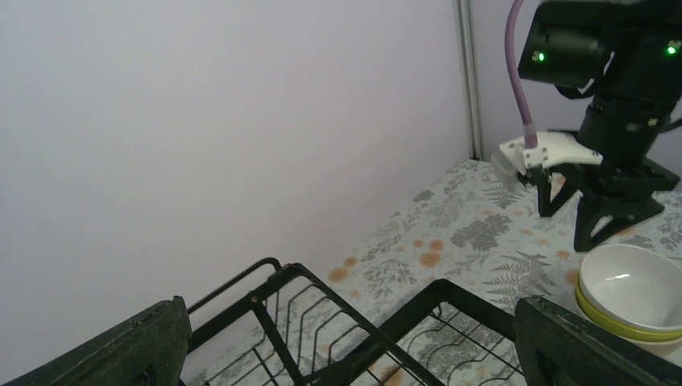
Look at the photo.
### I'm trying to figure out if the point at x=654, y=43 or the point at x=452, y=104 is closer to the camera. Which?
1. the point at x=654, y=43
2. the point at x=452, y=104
1.

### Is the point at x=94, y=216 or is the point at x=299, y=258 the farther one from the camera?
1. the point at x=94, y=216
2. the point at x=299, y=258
2.

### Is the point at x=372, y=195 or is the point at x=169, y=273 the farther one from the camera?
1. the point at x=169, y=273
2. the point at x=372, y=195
2.

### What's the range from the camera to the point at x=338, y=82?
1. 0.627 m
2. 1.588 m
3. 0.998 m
1.

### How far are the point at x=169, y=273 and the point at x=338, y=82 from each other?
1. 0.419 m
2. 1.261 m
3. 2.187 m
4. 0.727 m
1.

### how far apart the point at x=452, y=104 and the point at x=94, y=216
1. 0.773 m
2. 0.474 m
1.

